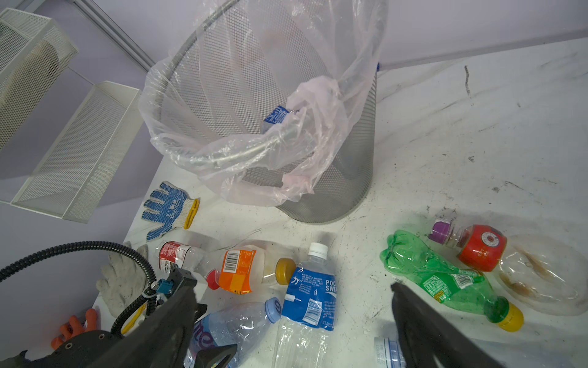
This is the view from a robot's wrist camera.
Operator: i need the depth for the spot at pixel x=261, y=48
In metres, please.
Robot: Depth: 0.328 m.
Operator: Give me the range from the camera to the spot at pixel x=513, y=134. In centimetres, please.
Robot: It's about 33.5 cm away.
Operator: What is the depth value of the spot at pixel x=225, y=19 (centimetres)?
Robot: 29.0 cm.
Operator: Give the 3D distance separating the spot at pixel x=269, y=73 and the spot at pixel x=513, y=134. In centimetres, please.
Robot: About 41.2 cm, straight-line.
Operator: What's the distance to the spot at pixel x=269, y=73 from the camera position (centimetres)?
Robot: I'd say 36.0 cm.
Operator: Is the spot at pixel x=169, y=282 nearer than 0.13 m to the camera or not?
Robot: No
